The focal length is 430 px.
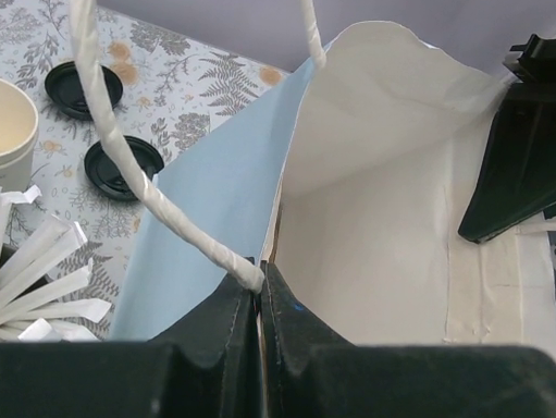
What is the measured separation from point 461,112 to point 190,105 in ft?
1.442

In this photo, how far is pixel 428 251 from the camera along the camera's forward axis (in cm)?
25.8

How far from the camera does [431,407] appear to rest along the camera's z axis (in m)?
0.031

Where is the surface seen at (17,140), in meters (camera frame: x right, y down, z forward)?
(-0.241, -0.063, 0.384)

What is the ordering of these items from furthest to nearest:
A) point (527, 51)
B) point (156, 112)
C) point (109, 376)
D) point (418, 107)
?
1. point (156, 112)
2. point (418, 107)
3. point (527, 51)
4. point (109, 376)

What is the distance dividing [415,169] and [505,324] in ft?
0.344

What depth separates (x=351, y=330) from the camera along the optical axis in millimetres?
265

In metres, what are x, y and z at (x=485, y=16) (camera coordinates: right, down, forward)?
(0.333, -0.308, 0.699)

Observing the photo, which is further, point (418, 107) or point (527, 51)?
point (418, 107)

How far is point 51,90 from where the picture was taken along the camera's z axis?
51.3cm

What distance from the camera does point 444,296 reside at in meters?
0.242

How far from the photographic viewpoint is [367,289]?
27.1cm

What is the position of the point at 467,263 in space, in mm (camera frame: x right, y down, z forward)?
(106, 31, 242)

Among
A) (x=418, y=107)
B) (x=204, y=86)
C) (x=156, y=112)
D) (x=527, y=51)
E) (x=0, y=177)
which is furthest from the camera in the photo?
(x=204, y=86)

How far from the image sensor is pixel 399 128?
0.264m

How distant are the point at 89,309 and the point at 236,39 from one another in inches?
22.94

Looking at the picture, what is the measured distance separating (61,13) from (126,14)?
105 millimetres

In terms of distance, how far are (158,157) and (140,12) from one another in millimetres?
287

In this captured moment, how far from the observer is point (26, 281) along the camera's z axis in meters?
0.288

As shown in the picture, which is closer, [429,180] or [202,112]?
[429,180]

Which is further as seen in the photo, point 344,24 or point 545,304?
point 344,24

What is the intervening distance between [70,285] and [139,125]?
13.42 inches

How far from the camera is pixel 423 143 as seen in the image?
0.271 meters
